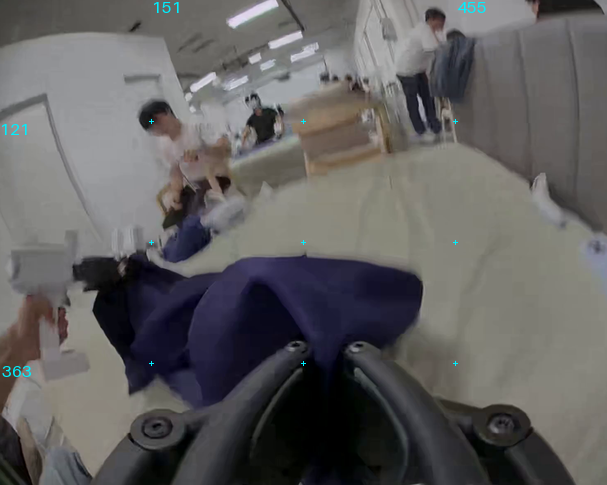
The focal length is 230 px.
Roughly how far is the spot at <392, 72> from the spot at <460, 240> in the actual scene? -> 4.72 m
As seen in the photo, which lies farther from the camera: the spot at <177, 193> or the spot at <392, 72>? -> The spot at <392, 72>
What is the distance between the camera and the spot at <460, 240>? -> 0.35 m
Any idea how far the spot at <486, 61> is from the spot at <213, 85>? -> 8.98 m
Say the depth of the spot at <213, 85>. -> 6.75 m
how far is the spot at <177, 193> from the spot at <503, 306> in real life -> 1.65 m
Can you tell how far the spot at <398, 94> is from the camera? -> 3.61 m
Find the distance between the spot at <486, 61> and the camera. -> 0.35 m
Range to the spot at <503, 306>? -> 0.23 m
